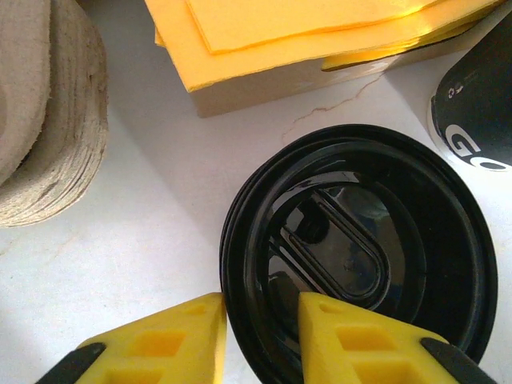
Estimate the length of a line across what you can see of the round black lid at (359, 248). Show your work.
Actual span: about 8.7 cm
Endpoints: (221, 265), (489, 233)
Span in the image = sqrt((489 - 221)^2 + (265 - 233)^2) = 270 px
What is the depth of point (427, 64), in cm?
18.3
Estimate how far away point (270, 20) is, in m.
0.12
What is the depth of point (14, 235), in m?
0.17
